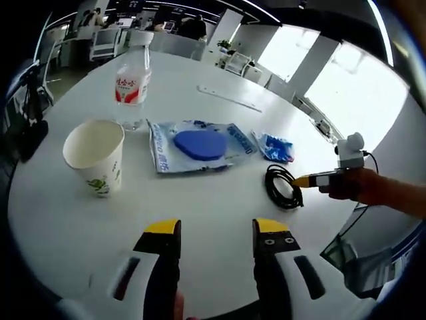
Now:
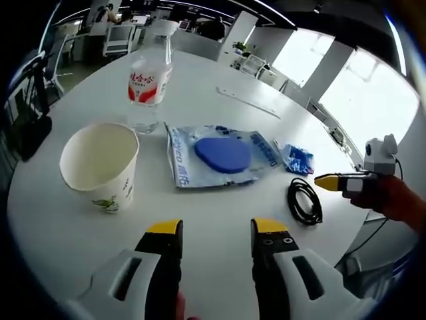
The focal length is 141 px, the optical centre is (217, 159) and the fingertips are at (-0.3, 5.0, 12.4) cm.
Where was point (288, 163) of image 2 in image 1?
[265, 151]
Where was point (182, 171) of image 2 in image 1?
[162, 159]
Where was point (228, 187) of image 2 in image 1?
[205, 172]
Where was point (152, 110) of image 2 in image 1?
[136, 109]
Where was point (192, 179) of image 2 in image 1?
[171, 166]
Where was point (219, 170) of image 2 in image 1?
[196, 158]
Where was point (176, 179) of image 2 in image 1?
[157, 166]
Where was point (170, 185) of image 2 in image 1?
[152, 171]
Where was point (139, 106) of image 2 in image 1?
[125, 106]
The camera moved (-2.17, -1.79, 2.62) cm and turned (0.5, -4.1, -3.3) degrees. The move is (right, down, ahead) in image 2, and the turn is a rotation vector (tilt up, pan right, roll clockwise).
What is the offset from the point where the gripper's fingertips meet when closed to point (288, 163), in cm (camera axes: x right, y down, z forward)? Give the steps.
Match in image 1: (265, 151)
Lens distortion: too large to triangulate
Depth ≈ 31.3 cm
Right of the camera ≈ 17.4 cm
Down from the camera ≈ 1.0 cm
From the fingertips = (right, down, depth) − fingertips = (17.4, 1.0, 31.3) − (-0.3, 5.0, 12.4) = (17.7, -4.0, 18.9) cm
If I closed now, would that point be between the fingertips? no
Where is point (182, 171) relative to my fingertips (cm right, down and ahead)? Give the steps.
Match in image 1: (162, 159)
Lens distortion: small
With the camera's turn undone = (162, 159) rotated by (-0.5, 4.1, 3.3) degrees = (173, 157)
Shift in y = 157 − 171 = -14 px
Pixels from centre = 157 − 159 = -2 px
Depth = (focal length × move down − pixels from centre × move ahead) / shift = (141 × (-1.79) − (-2) × 2.62) / (-14) = (-252.39 − (-5.24)) / (-14) = -247.15 / (-14) = 17.7 cm
Right of the camera ≈ -4.5 cm
Down from the camera ≈ 1.6 cm
From the fingertips = (right, down, depth) − fingertips = (-4.5, 1.6, 17.7) − (-0.3, 5.0, 12.4) = (-4.2, -3.4, 5.3) cm
If I closed now, would that point be between the fingertips? no
